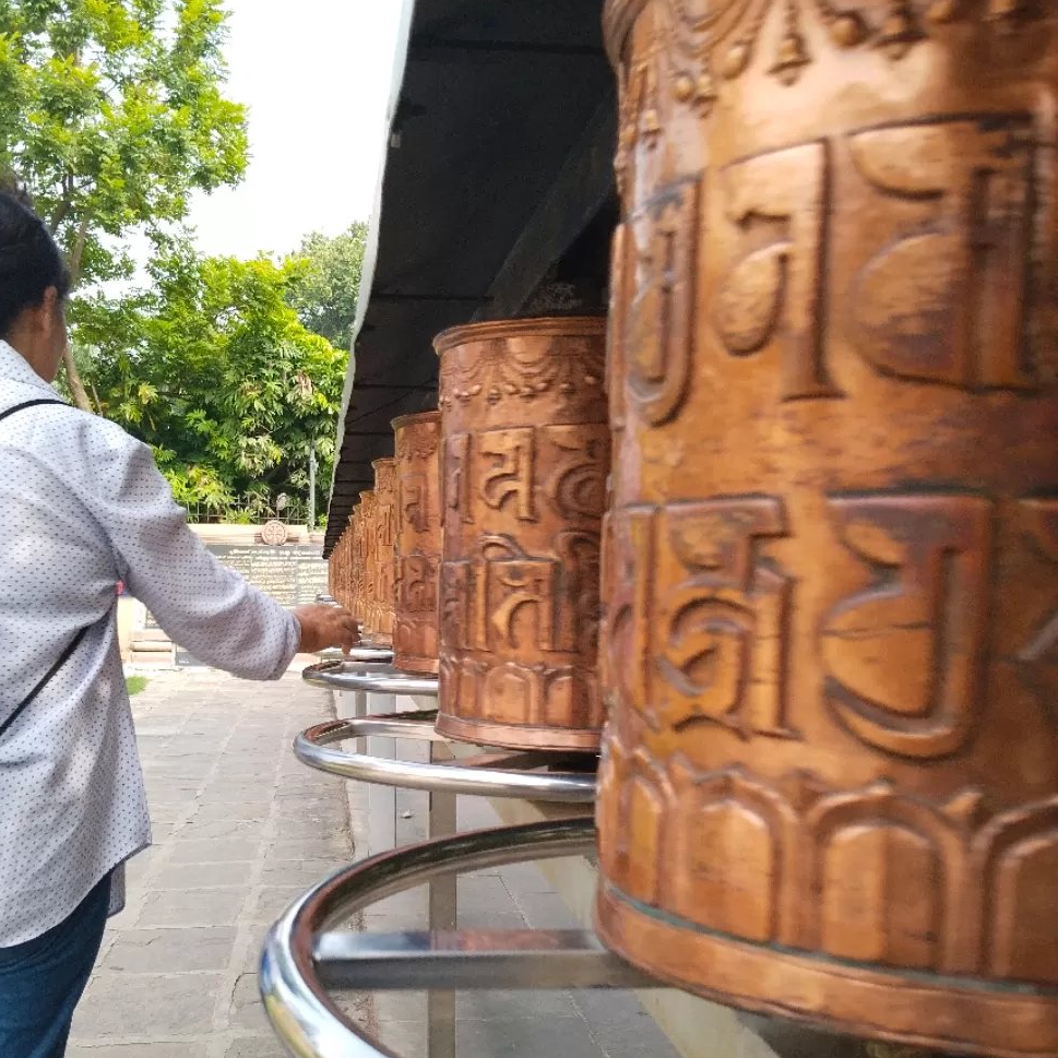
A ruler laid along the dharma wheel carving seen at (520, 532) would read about 0.60 m.
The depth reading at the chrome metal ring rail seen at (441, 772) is 2.21 m.
